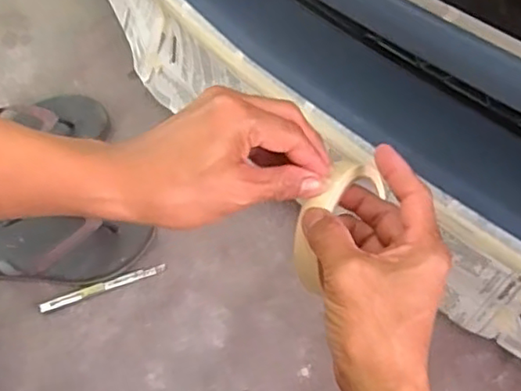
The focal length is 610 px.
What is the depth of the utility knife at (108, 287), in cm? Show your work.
Edges: (39, 309), (165, 264)
Physical size across the line of sight ~ 16.1 cm
Apparent size = sqrt((165 - 39)**2 + (309 - 264)**2) = 134 px
Depth = focal length * physical size / apparent size = 610 * 16.1 / 134 = 73.3 cm
